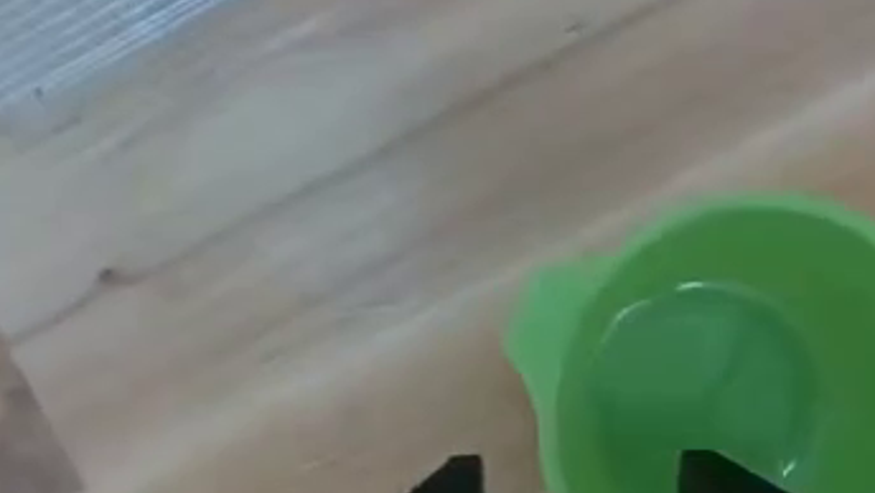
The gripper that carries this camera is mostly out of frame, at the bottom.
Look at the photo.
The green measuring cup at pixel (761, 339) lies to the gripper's right.
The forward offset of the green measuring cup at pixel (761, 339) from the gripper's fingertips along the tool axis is 58 mm.
